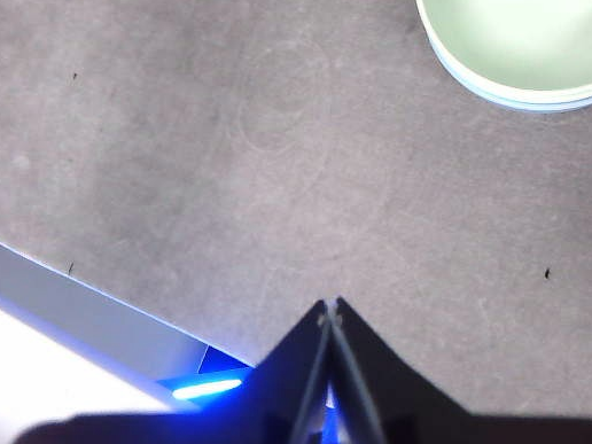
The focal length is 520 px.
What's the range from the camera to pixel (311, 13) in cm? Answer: 37.6
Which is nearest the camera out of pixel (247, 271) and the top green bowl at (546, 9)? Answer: top green bowl at (546, 9)
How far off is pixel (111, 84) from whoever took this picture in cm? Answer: 43.1
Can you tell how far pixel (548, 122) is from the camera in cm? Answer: 31.3
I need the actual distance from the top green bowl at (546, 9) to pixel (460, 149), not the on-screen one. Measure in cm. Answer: 9.8
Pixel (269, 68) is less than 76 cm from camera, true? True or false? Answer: True
